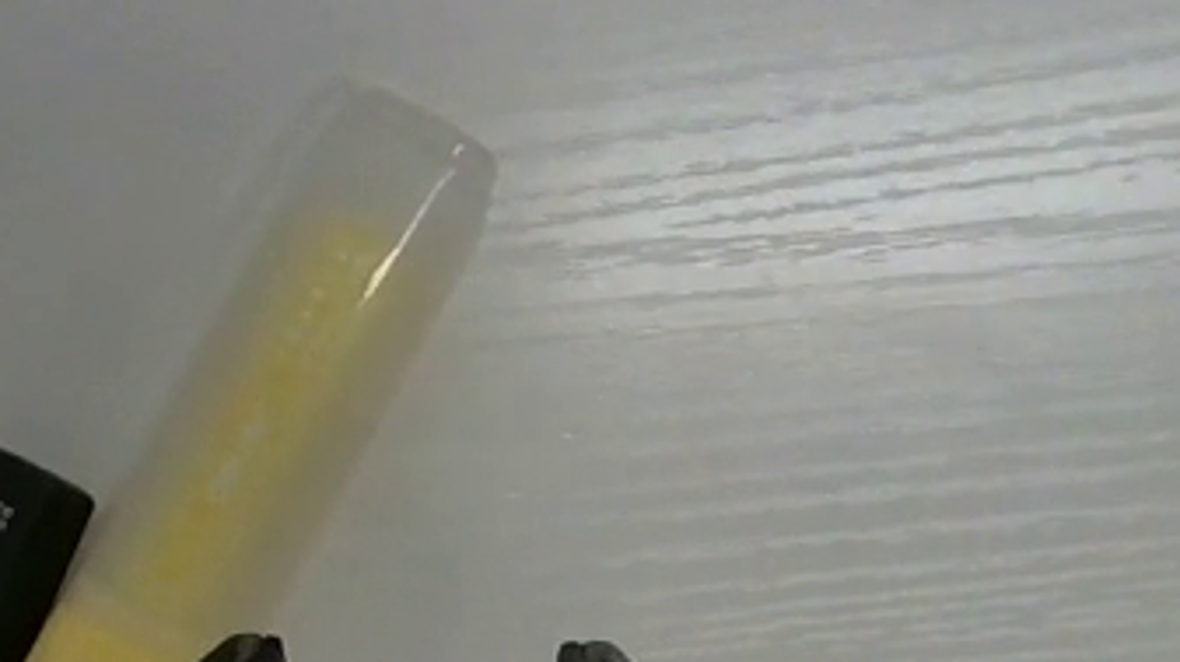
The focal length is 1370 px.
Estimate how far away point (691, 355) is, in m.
0.18
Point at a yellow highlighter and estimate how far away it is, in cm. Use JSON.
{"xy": [383, 190], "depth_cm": 17.6}
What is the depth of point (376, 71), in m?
0.18
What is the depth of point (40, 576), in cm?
17.3
